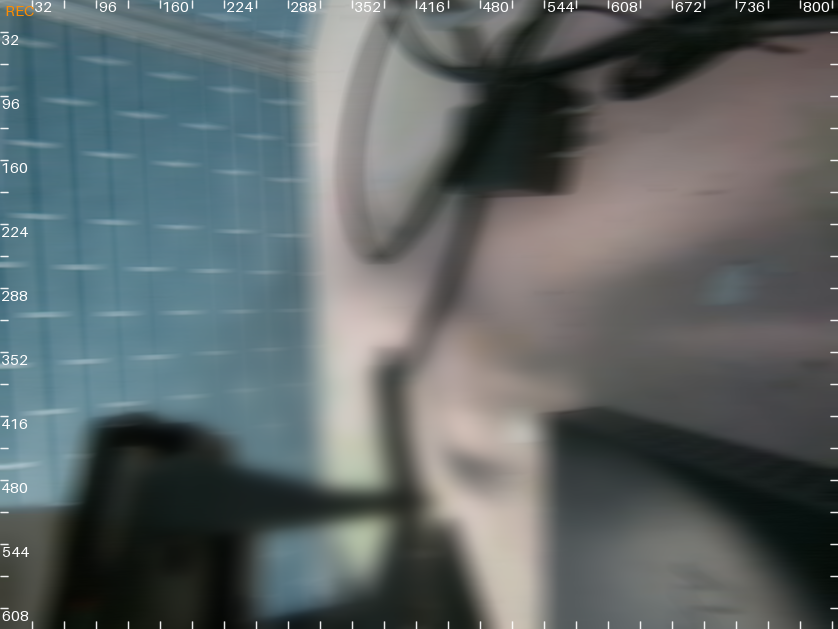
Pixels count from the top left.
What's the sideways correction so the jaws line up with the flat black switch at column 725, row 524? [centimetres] 6.9 cm right
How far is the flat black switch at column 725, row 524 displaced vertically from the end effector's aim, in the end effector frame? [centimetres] 1.6 cm up
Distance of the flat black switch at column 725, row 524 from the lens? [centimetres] Around 7.9 cm
